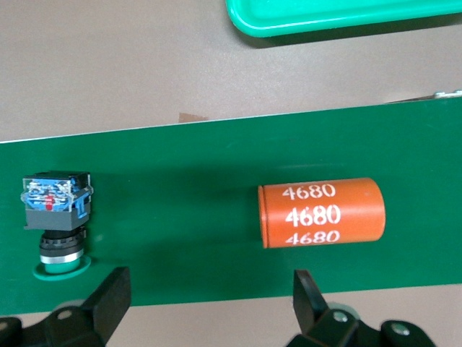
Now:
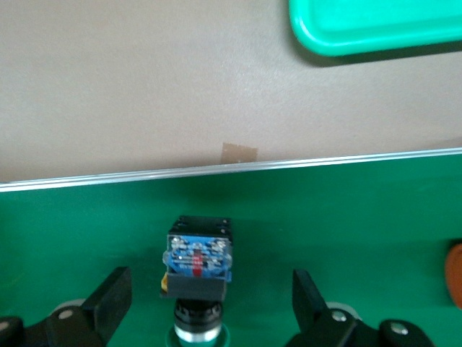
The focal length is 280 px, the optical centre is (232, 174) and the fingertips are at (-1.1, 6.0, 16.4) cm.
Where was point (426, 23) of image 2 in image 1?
[340, 11]
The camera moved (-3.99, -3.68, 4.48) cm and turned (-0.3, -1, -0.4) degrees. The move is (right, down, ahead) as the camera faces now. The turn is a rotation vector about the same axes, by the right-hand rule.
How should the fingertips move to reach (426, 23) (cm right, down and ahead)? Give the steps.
In image 1: (340, 11)
Lens distortion: small
Corrected for the turn = (340, 11) rotated by (0.3, 1, 0.4) degrees = (347, 9)
Disparity in x = 347 - 426 = -79 px
Pixels from centre = 347 - 232 = 115 px
Depth = (focal length * move right - pixels from centre * move ahead) / disparity = (280 * (-3.99) - 115 * 4.48) / (-79) = (-1117.2 - 515.2) / (-79) = -1632.4 / (-79) = 20.7 cm
Right of the camera ~ 14.5 cm
Down from the camera ~ -11.2 cm
Offset = (right, down, depth) - fingertips = (14.5, -11.2, 20.7) - (-1.1, 6.0, 16.4) = (15.6, -17.2, 4.3) cm
If I closed now, would that point be between the fingertips? no
